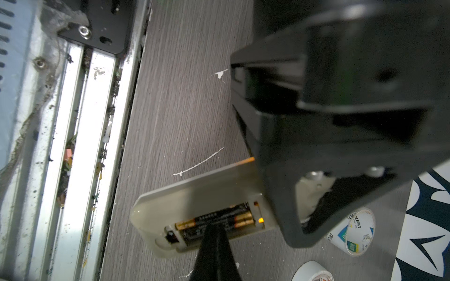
In gripper coordinates, how is the remote control seen at 195,197 offset from the fingertips? Round it.
=> Move 1 centimetre to the left, 2 centimetres up and 0 centimetres forward.
Estimate the distance between the camera and the batteries seen at 219,218. Round it.
=> That's 9 centimetres.
